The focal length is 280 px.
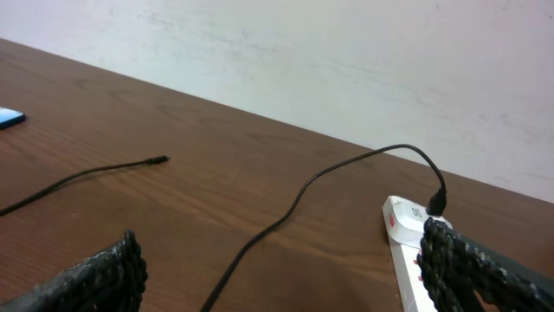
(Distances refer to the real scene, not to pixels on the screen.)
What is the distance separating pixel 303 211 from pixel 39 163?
1.126 feet

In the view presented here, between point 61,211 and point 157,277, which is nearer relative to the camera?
point 157,277

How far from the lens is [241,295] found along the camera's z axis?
0.844 ft

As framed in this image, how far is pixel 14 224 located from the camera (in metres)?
0.270

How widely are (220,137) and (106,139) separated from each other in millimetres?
178

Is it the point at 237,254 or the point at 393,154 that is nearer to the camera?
the point at 237,254

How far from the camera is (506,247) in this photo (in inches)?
16.23

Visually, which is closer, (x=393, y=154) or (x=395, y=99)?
(x=395, y=99)

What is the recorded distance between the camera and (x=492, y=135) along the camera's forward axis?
0.550 meters

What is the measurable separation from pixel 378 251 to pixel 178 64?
0.541 metres

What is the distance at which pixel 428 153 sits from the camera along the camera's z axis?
23.35 inches

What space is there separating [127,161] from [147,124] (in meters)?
0.119

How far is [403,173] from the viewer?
54.2 cm

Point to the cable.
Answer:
(287, 215)

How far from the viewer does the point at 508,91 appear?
511 mm

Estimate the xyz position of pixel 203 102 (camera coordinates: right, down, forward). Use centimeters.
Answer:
(-15.6, -11.5, 62.0)

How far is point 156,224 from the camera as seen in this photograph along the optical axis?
1.009 feet

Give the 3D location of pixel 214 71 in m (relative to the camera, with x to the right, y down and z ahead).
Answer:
(-0.131, -0.181, 0.609)
